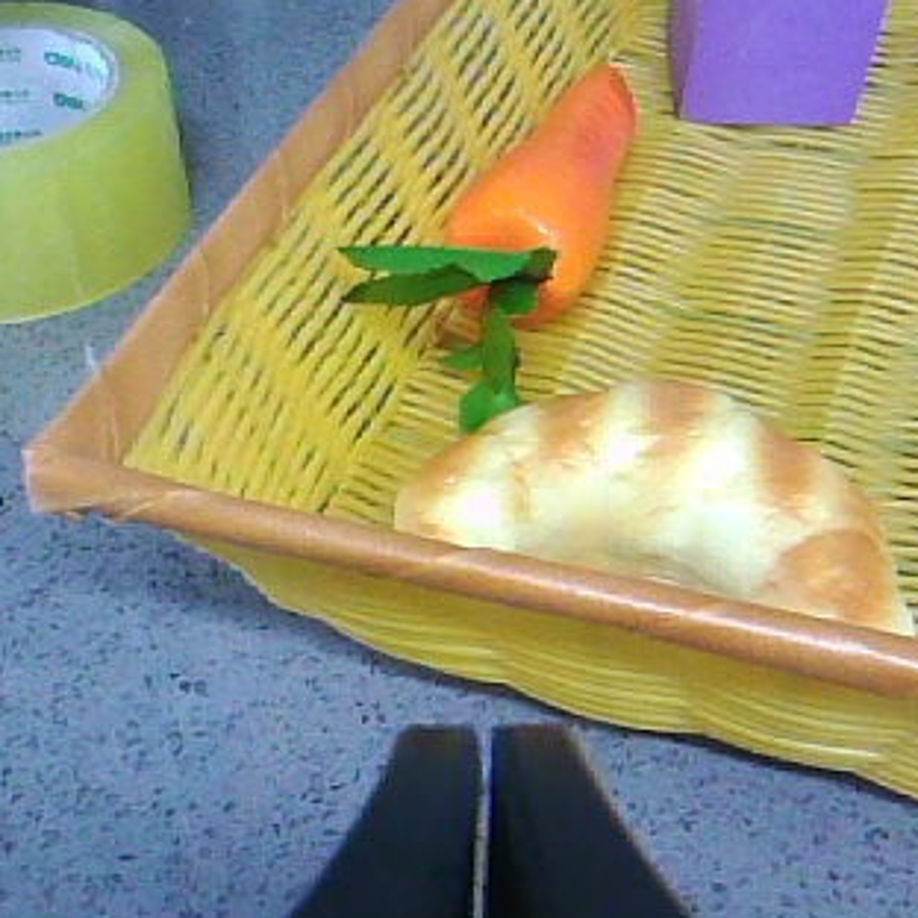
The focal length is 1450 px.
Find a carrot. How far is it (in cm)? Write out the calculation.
Location: (545, 195)
Edge pixels: (516, 144), (604, 235)
Size in the image = sqrt((604 - 516)**2 + (235 - 144)**2) = 127 px
True size ~ 3.7 cm
Distance = focal length * true size / size in the image = 1450 * 3.7 / 127 = 42.2 cm
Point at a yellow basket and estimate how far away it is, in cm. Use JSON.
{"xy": [881, 283], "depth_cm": 42.4}
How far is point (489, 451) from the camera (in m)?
0.318
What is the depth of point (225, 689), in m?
0.326
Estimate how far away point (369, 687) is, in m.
0.327
